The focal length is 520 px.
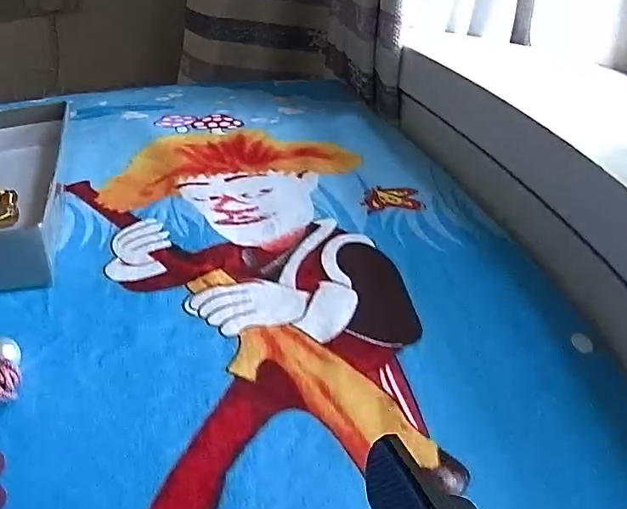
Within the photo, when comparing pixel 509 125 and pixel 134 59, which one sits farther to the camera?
pixel 134 59

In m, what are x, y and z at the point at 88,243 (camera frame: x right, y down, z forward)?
(-0.110, -0.007, 0.242)

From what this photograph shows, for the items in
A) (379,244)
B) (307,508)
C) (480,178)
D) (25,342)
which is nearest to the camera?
(307,508)

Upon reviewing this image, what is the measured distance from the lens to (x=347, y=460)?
6.41 inches

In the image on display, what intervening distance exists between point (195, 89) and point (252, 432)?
13.96 inches

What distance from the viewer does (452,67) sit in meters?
0.342

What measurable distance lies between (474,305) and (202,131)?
0.229 meters

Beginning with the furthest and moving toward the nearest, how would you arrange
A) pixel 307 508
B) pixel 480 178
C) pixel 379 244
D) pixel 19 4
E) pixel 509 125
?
pixel 19 4 → pixel 480 178 → pixel 509 125 → pixel 379 244 → pixel 307 508

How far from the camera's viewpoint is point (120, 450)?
0.152 meters

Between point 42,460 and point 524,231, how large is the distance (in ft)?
0.883

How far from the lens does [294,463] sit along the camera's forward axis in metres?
0.159

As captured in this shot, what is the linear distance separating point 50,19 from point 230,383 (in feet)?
2.775

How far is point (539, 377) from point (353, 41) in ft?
1.154

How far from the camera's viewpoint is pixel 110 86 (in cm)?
86.6

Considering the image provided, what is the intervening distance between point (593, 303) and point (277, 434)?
17.7 cm

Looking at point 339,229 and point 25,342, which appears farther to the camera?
point 339,229

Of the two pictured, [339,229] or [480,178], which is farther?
[480,178]

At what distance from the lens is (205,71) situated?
2.040ft

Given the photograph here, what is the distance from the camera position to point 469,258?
0.271m

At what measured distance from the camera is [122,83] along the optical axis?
0.872m

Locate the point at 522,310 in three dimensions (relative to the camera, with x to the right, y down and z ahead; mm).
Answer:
(103, 24, 241)

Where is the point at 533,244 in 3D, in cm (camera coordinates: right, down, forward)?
(12.8, -0.8, 28.5)

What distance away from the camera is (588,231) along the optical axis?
24.1cm
